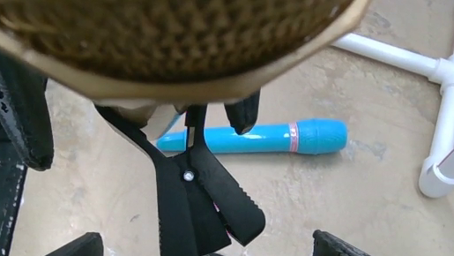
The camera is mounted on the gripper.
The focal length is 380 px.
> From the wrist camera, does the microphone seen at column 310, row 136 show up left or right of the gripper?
right
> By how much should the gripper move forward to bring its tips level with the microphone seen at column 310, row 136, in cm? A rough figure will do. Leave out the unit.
27
